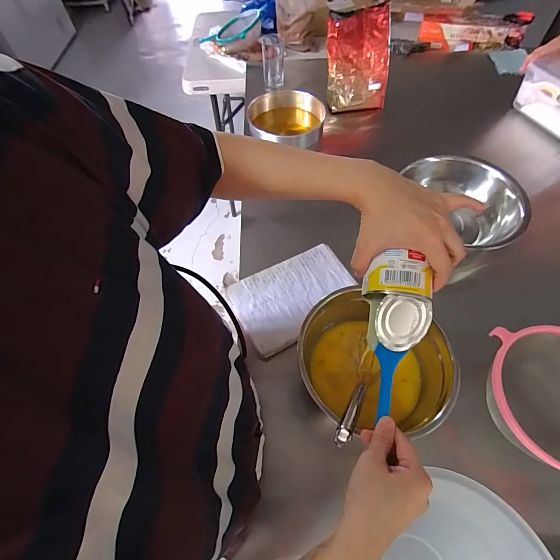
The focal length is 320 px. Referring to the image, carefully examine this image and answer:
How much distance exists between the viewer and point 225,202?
1903 mm

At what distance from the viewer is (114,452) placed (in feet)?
0.64

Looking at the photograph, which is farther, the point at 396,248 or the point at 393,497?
the point at 396,248

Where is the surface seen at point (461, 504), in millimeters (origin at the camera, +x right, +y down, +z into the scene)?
(220, 273, 395)

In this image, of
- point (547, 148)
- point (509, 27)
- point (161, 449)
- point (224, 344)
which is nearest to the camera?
point (161, 449)

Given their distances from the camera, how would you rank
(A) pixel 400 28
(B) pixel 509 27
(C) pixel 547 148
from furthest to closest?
1. (A) pixel 400 28
2. (B) pixel 509 27
3. (C) pixel 547 148

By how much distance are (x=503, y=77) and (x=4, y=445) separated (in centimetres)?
137.3

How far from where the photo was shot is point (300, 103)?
3.004ft

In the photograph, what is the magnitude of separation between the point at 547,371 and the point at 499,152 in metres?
0.70

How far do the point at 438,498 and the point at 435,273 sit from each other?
30.1 cm

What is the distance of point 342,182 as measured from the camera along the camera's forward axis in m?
0.32

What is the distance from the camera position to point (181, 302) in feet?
0.90

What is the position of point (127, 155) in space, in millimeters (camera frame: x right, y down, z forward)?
(-121, -99, 258)

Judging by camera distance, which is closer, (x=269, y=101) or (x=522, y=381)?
(x=522, y=381)

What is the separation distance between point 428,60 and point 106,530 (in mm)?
1433

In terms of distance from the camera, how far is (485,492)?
370mm

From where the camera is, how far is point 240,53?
3.964ft

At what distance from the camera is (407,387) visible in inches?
19.50

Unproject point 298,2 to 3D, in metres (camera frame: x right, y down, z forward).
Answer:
(0.060, -0.907, 1.060)

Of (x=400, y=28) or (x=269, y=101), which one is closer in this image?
(x=269, y=101)

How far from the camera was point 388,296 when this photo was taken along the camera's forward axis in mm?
334

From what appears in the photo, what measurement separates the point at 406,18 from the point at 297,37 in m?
0.48

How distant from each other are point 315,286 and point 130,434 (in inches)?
17.95
